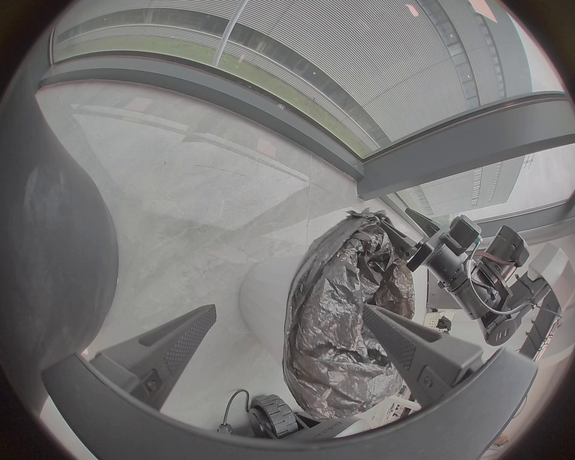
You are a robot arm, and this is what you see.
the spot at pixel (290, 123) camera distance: 367 mm
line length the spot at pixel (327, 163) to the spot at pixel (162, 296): 559 mm
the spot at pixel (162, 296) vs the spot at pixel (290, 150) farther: the spot at pixel (290, 150)
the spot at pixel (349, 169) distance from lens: 517 mm
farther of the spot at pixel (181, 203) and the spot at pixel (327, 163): the spot at pixel (327, 163)
